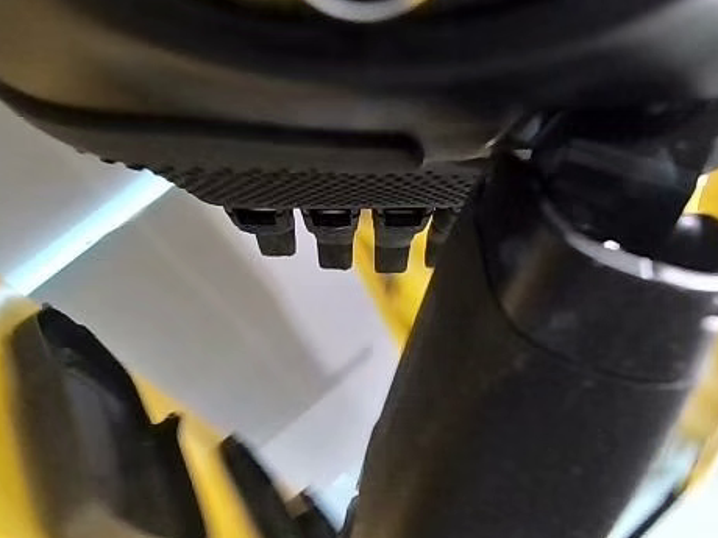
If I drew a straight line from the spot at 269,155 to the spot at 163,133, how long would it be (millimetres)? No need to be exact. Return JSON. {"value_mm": 14}
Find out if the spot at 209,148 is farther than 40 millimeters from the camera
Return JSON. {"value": true}
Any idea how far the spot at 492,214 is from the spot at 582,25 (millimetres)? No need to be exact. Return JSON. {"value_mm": 22}
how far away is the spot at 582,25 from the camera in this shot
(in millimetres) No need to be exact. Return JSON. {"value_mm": 49}
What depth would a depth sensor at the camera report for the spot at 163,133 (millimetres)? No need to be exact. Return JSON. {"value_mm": 64}
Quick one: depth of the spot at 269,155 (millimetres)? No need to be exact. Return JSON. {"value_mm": 67}
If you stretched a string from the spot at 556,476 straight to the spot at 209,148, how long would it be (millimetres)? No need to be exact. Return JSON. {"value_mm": 65}
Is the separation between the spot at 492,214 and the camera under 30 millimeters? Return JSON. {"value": false}
